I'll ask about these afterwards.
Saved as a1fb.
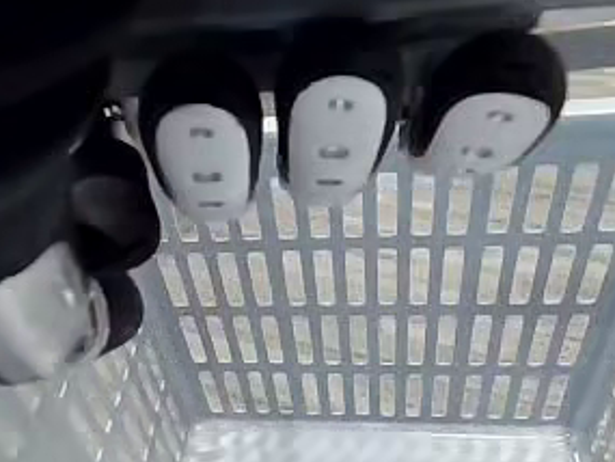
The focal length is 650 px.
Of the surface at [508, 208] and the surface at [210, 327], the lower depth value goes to the surface at [508, 208].
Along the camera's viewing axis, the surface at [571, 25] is three inches out.
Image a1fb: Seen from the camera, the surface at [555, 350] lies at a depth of thirteen inches.
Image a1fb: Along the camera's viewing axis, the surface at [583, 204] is twelve inches out.
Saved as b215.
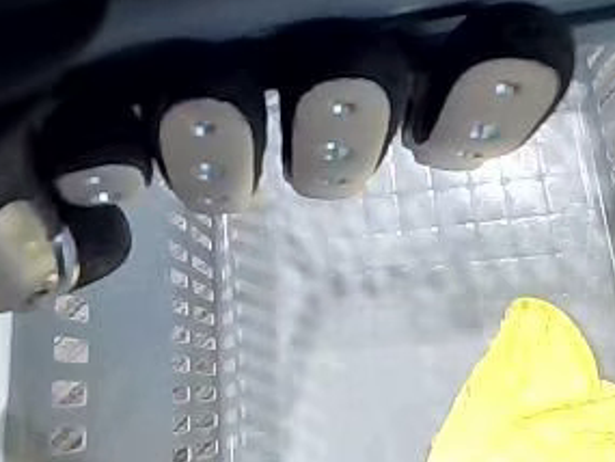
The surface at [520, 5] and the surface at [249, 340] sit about eleven inches from each other.
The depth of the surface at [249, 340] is fourteen inches.
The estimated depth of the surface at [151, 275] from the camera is eleven inches.
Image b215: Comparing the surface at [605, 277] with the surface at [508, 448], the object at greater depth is the surface at [605, 277].
